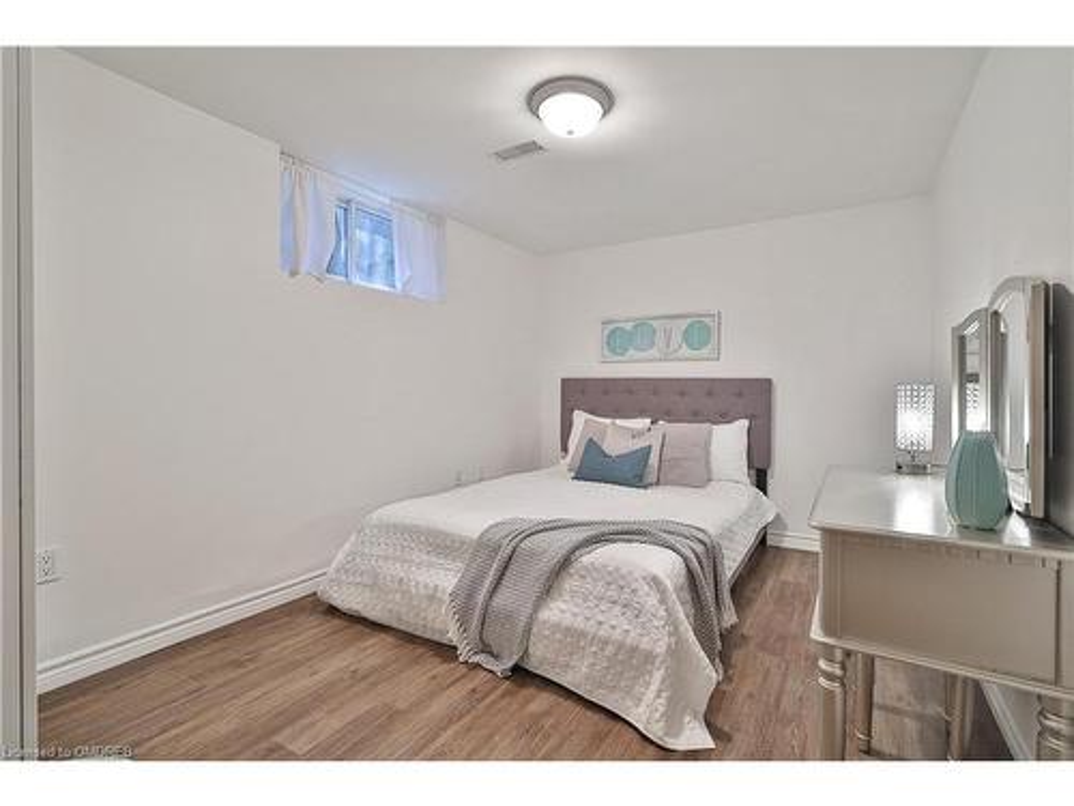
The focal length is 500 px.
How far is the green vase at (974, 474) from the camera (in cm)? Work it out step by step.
Endpoints: (978, 430), (977, 531)
Physical span ≈ 22.1 cm
Span in pixels = sqrt((978 - 977)^2 + (531 - 430)^2) = 101 px
Depth = focal length * physical span / span in pixels = 500 * 22.1 / 101 = 109.4 cm
